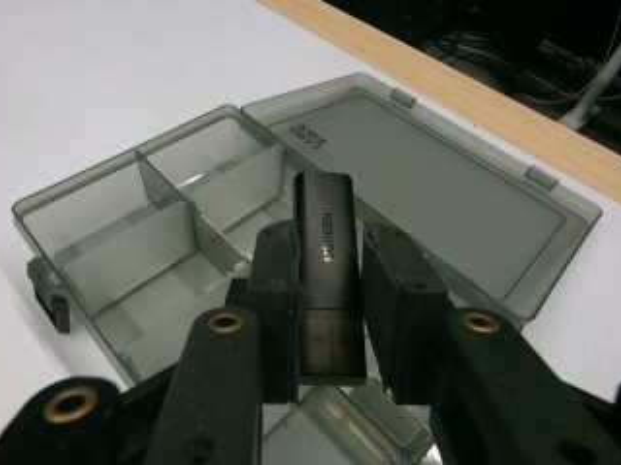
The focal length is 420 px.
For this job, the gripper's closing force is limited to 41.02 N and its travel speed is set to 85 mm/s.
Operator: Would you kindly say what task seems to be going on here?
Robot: The gripper seems to be putting a small black device into a compartment box, or taking it out.
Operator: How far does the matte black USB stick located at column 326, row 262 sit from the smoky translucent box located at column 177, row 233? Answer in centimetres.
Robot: 13.5
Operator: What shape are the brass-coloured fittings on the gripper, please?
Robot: Round, like rings
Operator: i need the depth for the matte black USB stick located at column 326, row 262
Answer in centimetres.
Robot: 9.3
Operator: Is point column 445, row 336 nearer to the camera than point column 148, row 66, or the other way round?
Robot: point column 445, row 336
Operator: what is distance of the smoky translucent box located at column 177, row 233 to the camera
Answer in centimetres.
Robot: 20.9
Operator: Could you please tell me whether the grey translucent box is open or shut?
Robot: The box is open.
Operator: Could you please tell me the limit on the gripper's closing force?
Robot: 41.02 N
